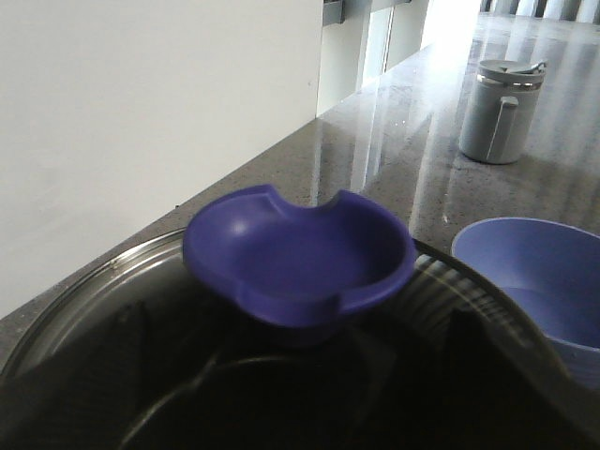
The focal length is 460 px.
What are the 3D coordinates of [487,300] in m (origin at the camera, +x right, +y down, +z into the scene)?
(0.070, 0.035, 0.174)

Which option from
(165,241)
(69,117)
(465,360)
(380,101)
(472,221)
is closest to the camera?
(465,360)

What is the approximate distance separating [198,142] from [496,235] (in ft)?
1.008

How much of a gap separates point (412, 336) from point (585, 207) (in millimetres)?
486

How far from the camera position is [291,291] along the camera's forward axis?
0.123 meters

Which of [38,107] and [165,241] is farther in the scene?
[38,107]

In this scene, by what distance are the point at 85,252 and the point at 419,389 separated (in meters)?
0.335

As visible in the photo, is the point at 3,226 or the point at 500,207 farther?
the point at 500,207

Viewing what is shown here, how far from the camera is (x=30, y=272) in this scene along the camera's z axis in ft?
1.169

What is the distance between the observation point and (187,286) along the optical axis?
0.602 feet

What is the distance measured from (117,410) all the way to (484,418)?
7.6 cm

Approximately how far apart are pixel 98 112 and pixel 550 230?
1.239 ft

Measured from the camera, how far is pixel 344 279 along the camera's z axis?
12.8 cm

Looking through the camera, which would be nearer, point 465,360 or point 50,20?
point 465,360

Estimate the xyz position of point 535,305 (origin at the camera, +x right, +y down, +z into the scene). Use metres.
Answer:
(0.194, 0.082, 0.384)

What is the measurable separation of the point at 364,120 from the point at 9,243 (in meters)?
0.553

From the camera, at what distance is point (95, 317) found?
163 millimetres

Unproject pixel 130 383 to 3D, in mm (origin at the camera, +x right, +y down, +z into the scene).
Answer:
(-39, 41, 108)

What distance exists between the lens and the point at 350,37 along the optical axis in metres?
1.583

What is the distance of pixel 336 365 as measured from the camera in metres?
0.159

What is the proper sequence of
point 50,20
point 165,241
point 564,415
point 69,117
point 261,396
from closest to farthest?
point 564,415, point 261,396, point 165,241, point 50,20, point 69,117

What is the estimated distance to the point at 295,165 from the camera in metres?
0.598

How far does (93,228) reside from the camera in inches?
15.72
